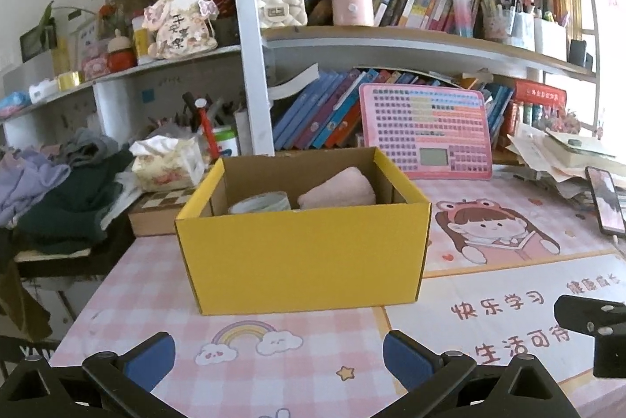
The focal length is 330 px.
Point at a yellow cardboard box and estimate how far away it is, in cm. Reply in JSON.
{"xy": [306, 255], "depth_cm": 31.0}
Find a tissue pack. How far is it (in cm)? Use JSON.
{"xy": [166, 162], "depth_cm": 54.3}
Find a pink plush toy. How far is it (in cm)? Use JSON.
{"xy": [338, 192], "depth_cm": 42.7}
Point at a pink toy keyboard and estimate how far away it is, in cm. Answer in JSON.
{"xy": [424, 131], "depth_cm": 64.4}
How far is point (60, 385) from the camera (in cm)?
6.7
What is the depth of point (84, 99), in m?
0.883
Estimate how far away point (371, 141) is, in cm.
65.6
